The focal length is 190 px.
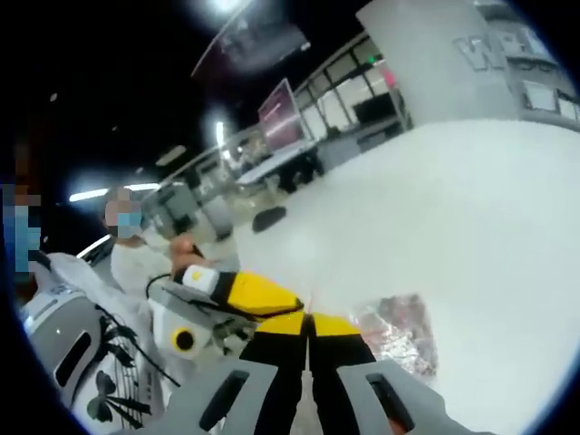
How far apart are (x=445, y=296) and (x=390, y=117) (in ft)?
9.622

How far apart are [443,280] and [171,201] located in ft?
15.769

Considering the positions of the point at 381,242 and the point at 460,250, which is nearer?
the point at 460,250

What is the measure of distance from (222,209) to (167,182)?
1.892 meters

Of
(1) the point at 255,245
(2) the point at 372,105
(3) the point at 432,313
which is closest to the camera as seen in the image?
(3) the point at 432,313

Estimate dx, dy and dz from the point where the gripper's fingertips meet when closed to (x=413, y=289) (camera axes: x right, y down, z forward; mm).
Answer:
(94, 6, 26)

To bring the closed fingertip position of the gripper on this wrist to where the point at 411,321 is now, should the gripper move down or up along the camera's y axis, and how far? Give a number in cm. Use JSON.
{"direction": "down", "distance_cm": 2.5}

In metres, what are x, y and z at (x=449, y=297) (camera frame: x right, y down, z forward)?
(0.129, 0.064, 0.123)

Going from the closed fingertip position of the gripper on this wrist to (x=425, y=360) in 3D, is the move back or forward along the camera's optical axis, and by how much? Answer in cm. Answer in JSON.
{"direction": "back", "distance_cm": 3.6}

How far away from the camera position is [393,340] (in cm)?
12.1

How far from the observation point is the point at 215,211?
321.8cm

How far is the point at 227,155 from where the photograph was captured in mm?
4248

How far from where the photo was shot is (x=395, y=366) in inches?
2.09

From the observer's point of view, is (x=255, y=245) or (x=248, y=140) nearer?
(x=255, y=245)

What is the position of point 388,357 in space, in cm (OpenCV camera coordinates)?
(6.5, 10.0, 11.0)

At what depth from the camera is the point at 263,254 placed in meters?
0.364

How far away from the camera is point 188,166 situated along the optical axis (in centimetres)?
379.4

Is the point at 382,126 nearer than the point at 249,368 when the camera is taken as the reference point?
No

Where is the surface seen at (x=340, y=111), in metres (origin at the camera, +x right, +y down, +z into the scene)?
(0.856, -2.623, 3.812)

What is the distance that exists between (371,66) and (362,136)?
2.017 m

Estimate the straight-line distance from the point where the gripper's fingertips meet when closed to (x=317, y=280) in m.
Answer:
0.106

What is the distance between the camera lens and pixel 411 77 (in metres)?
1.652

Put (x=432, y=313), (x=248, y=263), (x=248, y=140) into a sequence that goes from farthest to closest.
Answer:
1. (x=248, y=140)
2. (x=248, y=263)
3. (x=432, y=313)

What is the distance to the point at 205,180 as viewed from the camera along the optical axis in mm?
4060

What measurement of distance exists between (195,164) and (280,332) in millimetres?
4800

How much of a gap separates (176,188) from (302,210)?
439.5cm

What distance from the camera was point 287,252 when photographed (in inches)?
12.92
